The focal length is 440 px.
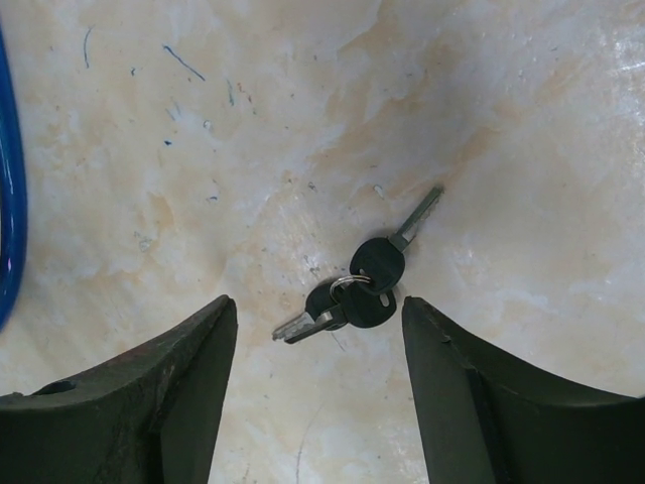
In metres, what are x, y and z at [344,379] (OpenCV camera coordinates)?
(0.011, 0.072, 0.228)

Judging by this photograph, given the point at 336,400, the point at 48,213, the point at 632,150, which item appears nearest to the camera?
the point at 632,150

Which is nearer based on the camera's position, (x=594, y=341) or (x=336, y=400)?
(x=594, y=341)

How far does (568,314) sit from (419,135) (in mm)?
94

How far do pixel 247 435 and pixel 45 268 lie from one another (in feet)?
0.551

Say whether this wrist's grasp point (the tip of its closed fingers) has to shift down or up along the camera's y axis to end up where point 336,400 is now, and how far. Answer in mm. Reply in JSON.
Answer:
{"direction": "down", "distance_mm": 65}

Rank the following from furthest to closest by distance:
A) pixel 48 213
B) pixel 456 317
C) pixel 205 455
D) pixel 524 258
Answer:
pixel 48 213, pixel 456 317, pixel 524 258, pixel 205 455

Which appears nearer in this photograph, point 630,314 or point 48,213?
point 630,314

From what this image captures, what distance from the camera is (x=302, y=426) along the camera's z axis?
25.2 cm

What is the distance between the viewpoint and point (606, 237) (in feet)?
0.519

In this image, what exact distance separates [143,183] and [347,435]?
17.5cm

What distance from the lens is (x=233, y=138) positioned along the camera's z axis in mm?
199

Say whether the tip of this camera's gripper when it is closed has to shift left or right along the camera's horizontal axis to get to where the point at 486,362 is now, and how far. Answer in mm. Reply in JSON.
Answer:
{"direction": "right", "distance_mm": 33}

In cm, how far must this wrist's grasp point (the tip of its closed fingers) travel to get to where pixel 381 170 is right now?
6.5

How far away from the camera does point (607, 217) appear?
0.156m

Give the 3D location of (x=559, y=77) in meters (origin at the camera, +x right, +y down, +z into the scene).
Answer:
(0.081, -0.056, 0.146)

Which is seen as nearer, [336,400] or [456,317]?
[456,317]

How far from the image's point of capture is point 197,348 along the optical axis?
0.336ft

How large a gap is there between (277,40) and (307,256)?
0.094 metres

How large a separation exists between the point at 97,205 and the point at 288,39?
146mm

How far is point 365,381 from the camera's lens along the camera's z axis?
224 millimetres

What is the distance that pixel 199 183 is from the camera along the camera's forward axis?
0.215 metres

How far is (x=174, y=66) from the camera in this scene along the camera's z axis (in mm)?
197

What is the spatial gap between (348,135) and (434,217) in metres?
0.049

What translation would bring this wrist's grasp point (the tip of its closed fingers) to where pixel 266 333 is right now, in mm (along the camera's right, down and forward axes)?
(-30, 28, 86)

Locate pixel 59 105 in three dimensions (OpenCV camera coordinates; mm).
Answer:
(-137, -71, 229)

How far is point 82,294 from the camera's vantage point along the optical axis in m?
0.280
